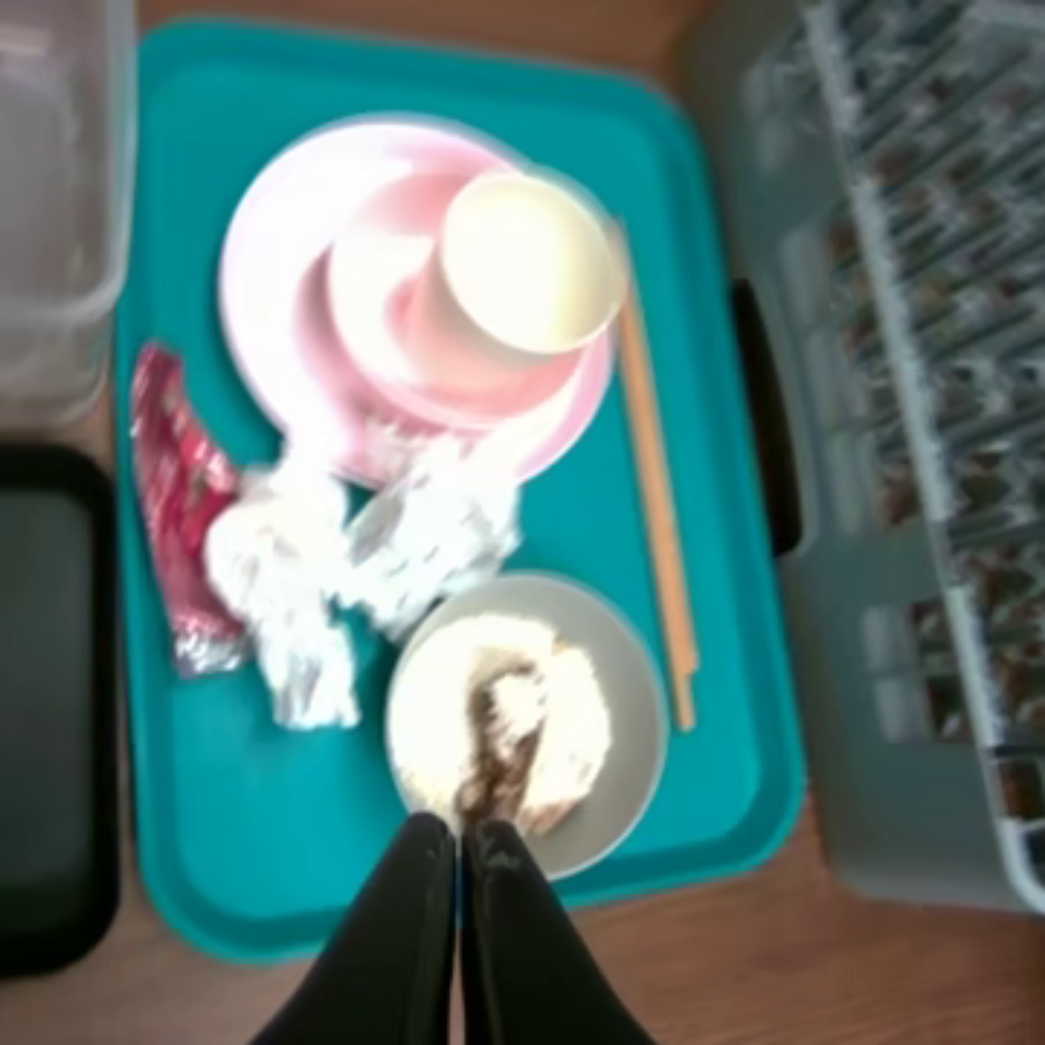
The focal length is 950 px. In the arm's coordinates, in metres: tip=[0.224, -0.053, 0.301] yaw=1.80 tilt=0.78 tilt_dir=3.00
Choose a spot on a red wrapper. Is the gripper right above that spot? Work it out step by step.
Red wrapper: pixel (184, 468)
Where the gripper would land: (196, 795)
Gap right in the image ≈ -0.016 m
Gap up in the image ≈ 0.124 m
Image right, in the arm's axes = (cos(yaw), sin(yaw)) = (cos(1.80), sin(1.80)) = (-0.227, 0.974)
Image up, in the arm's axes = (-sin(yaw), cos(yaw)) = (-0.974, -0.227)
Move = gap right × image right + gap up × image up = -0.016 × (-0.227, 0.974) + 0.124 × (-0.974, -0.227) = (-0.117, -0.044) m
New position = tip + move = (0.224, -0.053) + (-0.117, -0.044) = (0.107, -0.097) m
Distance to move = √((-0.117)² + (-0.044)²) = 0.125 m
Lined up (within 0.02 m)? 0.125 ≥ 0.02, so no
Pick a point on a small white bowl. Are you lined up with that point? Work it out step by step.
Small white bowl: pixel (538, 596)
Where the gripper would land: (196, 795)
Gap right in the image ≈ 0.132 m
Gap up in the image ≈ 0.083 m
Image right, in the arm's axes = (cos(yaw), sin(yaw)) = (cos(1.80), sin(1.80)) = (-0.227, 0.974)
Image up, in the arm's axes = (-sin(yaw), cos(yaw)) = (-0.974, -0.227)
Move = gap right × image right + gap up × image up = 0.132 × (-0.227, 0.974) + 0.083 × (-0.974, -0.227) = (-0.111, 0.110) m
New position = tip + move = (0.224, -0.053) + (-0.111, 0.110) = (0.113, 0.057) m
Distance to move = √((-0.111)² + 0.110²) = 0.156 m
Lined up (within 0.02 m)? 0.156 ≥ 0.02, so no
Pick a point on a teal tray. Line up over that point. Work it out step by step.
Teal tray: pixel (268, 802)
Where the gripper would land: (196, 795)
Gap right in the image ≈ 0.028 m
Gap up in the image ≈ -0.002 m
Image right, in the arm's axes = (cos(yaw), sin(yaw)) = (cos(1.80), sin(1.80)) = (-0.227, 0.974)
Image up, in the arm's axes = (-sin(yaw), cos(yaw)) = (-0.974, -0.227)
Move = gap right × image right + gap up × image up = 0.028 × (-0.227, 0.974) + (-0.002) × (-0.974, -0.227) = (-0.004, 0.028) m
New position = tip + move = (0.224, -0.053) + (-0.004, 0.028) = (0.220, -0.025) m
Distance to move = √((-0.004)² + 0.028²) = 0.028 m
Lined up before the move (within 0.02 m)? 0.028 ≥ 0.02, so no
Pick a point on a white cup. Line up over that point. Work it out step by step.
White cup: pixel (521, 291)
Where the gripper would land: (196, 795)
Gap right in the image ≈ 0.100 m
Gap up in the image ≈ 0.190 m
Image right, in the arm's axes = (cos(yaw), sin(yaw)) = (cos(1.80), sin(1.80)) = (-0.227, 0.974)
Image up, in the arm's axes = (-sin(yaw), cos(yaw)) = (-0.974, -0.227)
Move = gap right × image right + gap up × image up = 0.100 × (-0.227, 0.974) + 0.190 × (-0.974, -0.227) = (-0.208, 0.054) m
New position = tip + move = (0.224, -0.053) + (-0.208, 0.054) = (0.016, 0.001) m
Distance to move = √((-0.208)² + 0.054²) = 0.215 m
Lined up before the move (within 0.02 m)? 0.215 ≥ 0.02, so no
